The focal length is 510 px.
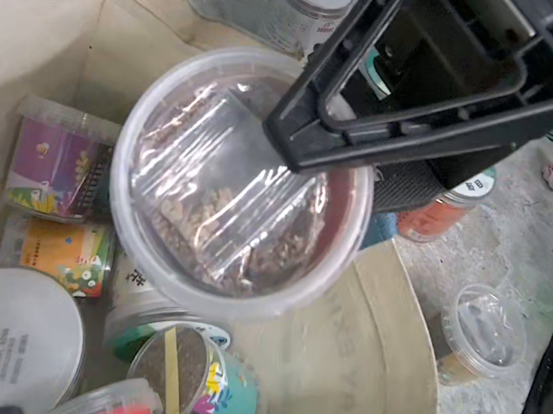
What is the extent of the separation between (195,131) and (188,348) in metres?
0.18

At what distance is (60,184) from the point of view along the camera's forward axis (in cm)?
33.1

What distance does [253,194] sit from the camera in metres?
0.16

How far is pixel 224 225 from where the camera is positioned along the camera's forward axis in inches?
6.16

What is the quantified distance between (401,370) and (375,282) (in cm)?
4.5

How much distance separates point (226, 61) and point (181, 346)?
0.661ft

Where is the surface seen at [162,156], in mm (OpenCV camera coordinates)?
(-35, -15, 156)

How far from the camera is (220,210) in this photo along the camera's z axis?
157 millimetres

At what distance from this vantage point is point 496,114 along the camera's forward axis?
0.14 meters

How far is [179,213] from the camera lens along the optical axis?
0.16m

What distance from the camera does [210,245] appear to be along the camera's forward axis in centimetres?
15.6

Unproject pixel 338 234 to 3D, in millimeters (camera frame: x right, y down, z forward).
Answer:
(19, 7, 156)

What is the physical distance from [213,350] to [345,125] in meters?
0.20

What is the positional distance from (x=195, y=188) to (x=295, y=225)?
1.27 inches

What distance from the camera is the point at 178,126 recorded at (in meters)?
0.16

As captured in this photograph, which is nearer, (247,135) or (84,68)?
(247,135)

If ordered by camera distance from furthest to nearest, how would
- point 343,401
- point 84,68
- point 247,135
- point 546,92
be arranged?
point 84,68, point 343,401, point 247,135, point 546,92

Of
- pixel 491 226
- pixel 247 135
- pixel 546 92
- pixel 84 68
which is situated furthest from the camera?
pixel 491 226

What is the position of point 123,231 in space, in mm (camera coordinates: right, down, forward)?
(-45, 6, 152)

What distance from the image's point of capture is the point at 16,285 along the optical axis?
0.949 ft

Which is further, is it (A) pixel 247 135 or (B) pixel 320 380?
(B) pixel 320 380

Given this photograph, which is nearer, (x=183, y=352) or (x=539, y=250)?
(x=183, y=352)

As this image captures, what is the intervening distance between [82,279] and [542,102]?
0.30 meters
